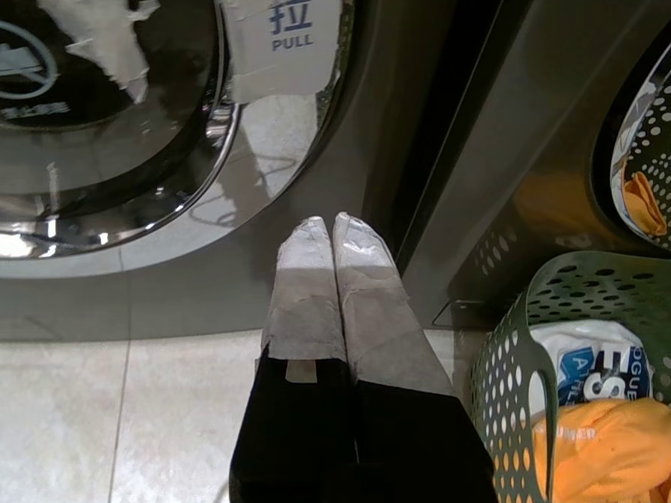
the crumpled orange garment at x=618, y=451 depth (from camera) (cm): 57.9
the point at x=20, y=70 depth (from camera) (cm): 28.2
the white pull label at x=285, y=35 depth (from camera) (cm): 27.9
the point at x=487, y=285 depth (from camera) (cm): 62.1
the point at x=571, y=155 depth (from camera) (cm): 38.3
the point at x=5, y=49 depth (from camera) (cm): 26.7
